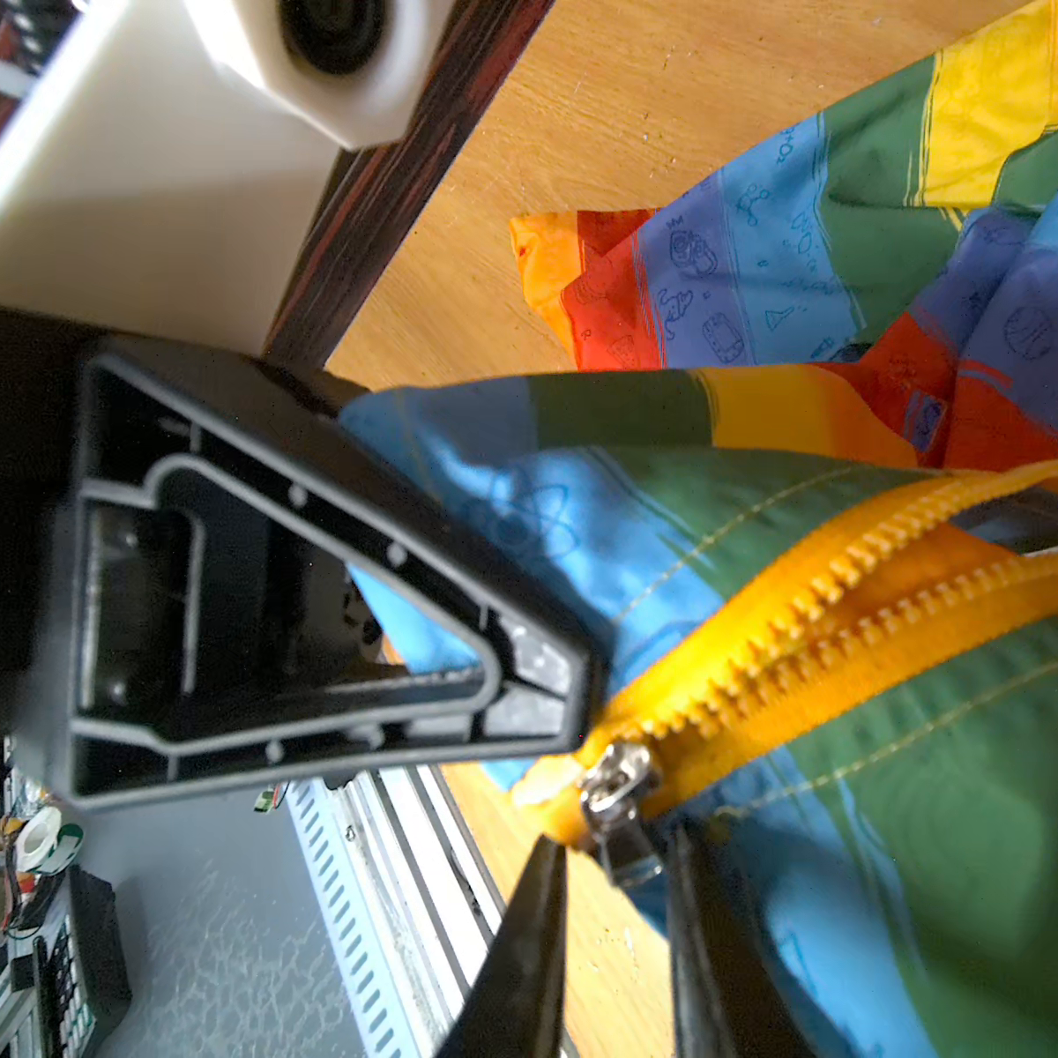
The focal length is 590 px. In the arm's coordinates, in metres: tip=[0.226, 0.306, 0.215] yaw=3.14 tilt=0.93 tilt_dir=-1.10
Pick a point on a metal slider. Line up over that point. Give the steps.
Metal slider: pixel (614, 786)
Going straight down, the gripper lands at: (832, 784)
Offset right in the image ≈ 0.011 m (measured in the arm's xy plane; from this camera angle, the point appears left of the landing spot)
Offset up in the image ≈ 0.011 m
Image right, in the arm's axes = (cos(yaw), sin(yaw)) = (cos(3.14), sin(3.14)) = (-1.000, 0.002)
Image up, in the arm's axes = (-sin(yaw), cos(yaw)) = (-0.002, -1.000)
Move = offset right · image right + offset up · image up = 0.011 · (-1.000, 0.002) + 0.011 · (-0.002, -1.000) = (-0.011, -0.011) m
Target = tip + move = (0.226, 0.306) + (-0.011, -0.011) = (0.215, 0.295) m
Distance to move = √((-0.011)² + (-0.011)²) = 0.016 m
Lined up before moving (within 0.02 m)? 0.016 < 0.02, so yes
